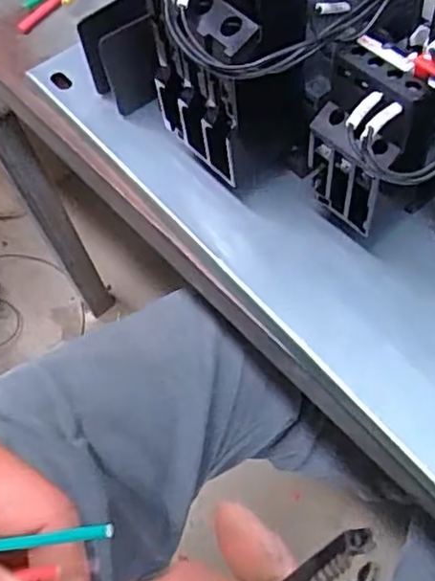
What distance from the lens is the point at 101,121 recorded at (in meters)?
0.407

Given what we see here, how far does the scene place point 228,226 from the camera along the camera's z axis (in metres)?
0.360

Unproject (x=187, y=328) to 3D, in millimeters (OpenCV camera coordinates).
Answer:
(-23, 29, 507)

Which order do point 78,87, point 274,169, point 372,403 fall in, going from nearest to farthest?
point 372,403
point 274,169
point 78,87

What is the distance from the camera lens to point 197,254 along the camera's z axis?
0.360 metres

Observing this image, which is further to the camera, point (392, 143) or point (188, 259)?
point (188, 259)

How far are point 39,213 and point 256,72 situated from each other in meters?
0.580

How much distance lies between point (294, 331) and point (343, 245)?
0.191ft

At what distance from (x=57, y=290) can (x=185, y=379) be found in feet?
2.164

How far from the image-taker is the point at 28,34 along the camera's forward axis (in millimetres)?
468

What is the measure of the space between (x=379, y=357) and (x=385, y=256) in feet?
0.197

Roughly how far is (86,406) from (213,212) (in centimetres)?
18.0

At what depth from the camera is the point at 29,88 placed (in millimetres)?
437

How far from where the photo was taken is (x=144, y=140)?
1.284ft

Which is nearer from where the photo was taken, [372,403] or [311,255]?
[372,403]

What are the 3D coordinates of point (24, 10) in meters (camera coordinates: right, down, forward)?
(-0.144, -0.209, 0.476)

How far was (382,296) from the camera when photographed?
1.082ft

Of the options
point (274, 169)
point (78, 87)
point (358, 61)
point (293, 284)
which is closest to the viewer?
point (358, 61)

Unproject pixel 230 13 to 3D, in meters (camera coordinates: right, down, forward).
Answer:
(0.006, -0.123, 0.279)

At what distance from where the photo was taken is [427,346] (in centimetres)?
31.4

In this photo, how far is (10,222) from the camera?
3.859 feet

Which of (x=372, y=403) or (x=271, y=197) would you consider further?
(x=271, y=197)
